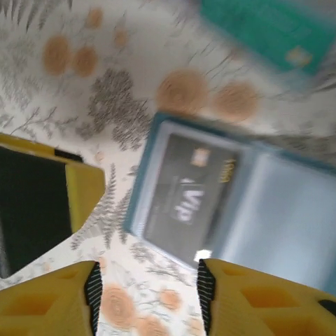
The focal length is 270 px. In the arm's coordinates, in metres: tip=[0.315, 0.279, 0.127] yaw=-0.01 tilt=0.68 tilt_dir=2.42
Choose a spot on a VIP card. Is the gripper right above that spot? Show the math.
VIP card: at (189, 196)
Where the gripper would land: (229, 217)
Offset right in the picture ≈ -0.028 m
Offset up in the picture ≈ 0.013 m
Picture right, in the arm's axes = (cos(yaw), sin(yaw)) = (cos(-0.01), sin(-0.01)) = (1.000, -0.010)
Picture up, in the arm's axes = (-sin(yaw), cos(yaw)) = (0.010, 1.000)
Move = offset right × picture right + offset up × picture up = -0.028 × (1.000, -0.010) + 0.013 × (0.010, 1.000) = (-0.028, 0.013) m
Target = tip + move = (0.315, 0.279) + (-0.028, 0.013) = (0.287, 0.292) m
Distance to move = √((-0.028)² + 0.013²) = 0.031 m
Lined up (within 0.02 m)? 0.031 ≥ 0.02, so no
